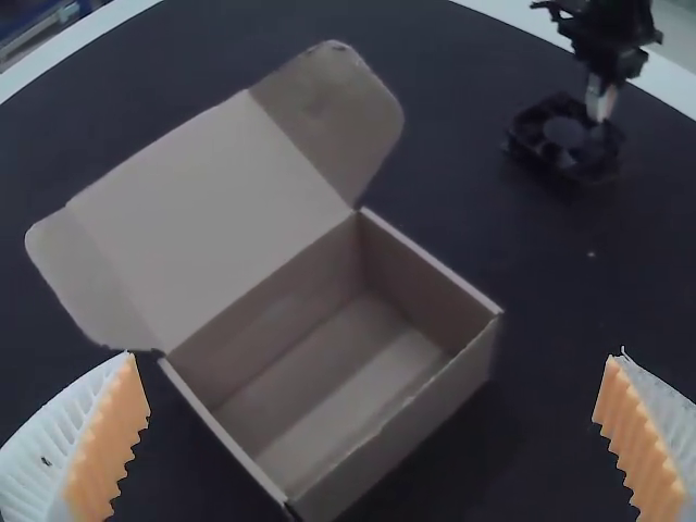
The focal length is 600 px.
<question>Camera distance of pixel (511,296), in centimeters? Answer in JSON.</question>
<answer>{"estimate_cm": 47.1}</answer>
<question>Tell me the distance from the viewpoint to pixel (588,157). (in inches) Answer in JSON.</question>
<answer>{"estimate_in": 20.6}</answer>
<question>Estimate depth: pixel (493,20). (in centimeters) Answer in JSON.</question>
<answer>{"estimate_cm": 75.4}</answer>
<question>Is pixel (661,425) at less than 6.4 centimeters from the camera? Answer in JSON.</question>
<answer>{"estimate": false}</answer>
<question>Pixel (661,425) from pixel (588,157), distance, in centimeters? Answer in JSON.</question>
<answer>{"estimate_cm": 46.3}</answer>
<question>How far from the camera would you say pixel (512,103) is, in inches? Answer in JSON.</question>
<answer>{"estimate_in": 24.7}</answer>
